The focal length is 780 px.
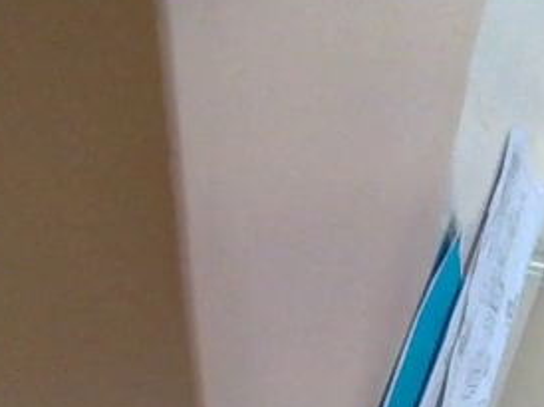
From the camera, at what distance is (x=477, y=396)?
0.60 m

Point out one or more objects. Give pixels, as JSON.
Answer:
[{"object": "folder leaf", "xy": [247, 227]}]

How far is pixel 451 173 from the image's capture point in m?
0.38

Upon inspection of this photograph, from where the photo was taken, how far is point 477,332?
1.773 feet

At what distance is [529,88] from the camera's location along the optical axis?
534mm
